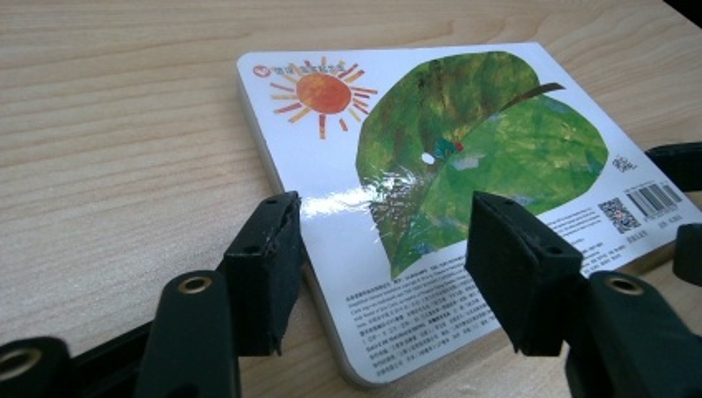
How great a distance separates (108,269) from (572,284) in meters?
0.115

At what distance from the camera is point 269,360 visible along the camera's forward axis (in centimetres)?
10.0

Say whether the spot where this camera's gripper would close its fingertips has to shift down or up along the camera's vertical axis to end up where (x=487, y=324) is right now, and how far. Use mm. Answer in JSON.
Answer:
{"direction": "down", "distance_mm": 26}

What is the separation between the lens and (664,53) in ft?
1.003

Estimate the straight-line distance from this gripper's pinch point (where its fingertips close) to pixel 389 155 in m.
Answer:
0.028

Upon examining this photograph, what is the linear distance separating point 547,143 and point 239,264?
0.152 m

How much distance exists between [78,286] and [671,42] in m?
0.462

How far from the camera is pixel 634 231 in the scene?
141mm

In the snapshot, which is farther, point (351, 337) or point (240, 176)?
point (240, 176)

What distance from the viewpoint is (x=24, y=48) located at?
133 millimetres

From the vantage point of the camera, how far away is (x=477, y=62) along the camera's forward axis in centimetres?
18.8

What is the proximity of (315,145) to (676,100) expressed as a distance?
0.293 metres

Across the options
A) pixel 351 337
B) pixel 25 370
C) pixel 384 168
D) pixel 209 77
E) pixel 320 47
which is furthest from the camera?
pixel 320 47

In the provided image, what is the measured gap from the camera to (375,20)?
0.210 meters

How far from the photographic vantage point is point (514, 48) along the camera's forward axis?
205 mm

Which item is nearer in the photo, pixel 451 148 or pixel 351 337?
pixel 351 337

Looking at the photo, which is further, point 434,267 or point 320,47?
point 320,47

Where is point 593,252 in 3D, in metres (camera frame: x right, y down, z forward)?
(0.086, 0.019, 0.126)

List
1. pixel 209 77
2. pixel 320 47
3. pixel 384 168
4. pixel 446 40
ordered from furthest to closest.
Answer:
pixel 446 40, pixel 320 47, pixel 209 77, pixel 384 168

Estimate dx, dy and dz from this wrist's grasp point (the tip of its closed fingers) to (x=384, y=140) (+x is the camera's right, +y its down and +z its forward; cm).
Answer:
(0.3, -2.9, 2.0)

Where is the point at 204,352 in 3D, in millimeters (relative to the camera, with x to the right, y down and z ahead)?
(-21, 22, 51)

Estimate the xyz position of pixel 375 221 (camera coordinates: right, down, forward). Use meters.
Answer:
(0.007, 0.006, 0.105)

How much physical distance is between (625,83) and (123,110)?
0.309 metres

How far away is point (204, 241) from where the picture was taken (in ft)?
0.370

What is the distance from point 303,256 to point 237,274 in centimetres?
3.1

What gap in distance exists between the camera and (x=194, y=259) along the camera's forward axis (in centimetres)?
10.9

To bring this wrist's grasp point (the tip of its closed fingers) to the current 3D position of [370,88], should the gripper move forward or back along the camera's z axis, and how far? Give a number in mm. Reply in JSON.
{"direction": "forward", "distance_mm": 42}
